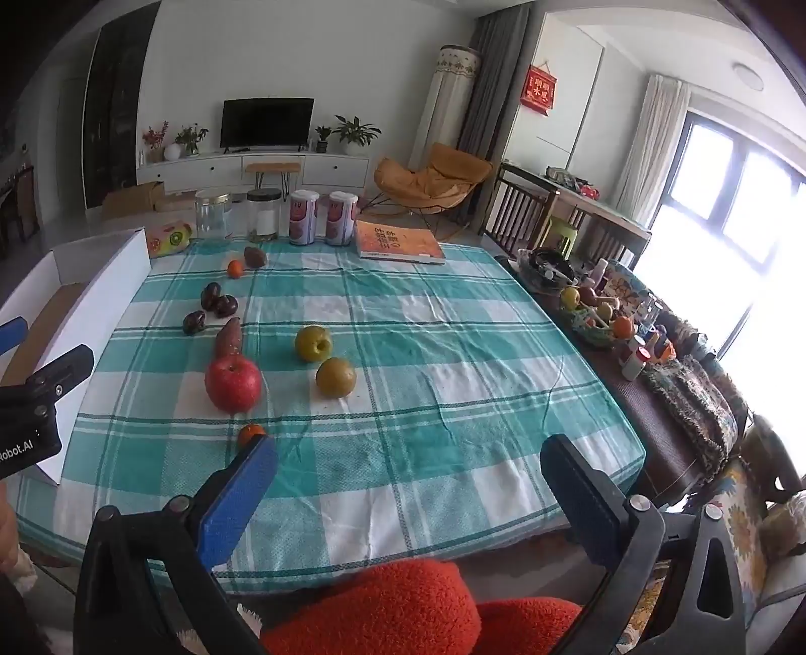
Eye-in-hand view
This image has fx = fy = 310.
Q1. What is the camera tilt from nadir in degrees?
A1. 54

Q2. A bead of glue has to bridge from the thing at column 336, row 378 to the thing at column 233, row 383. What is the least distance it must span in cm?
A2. 6.3

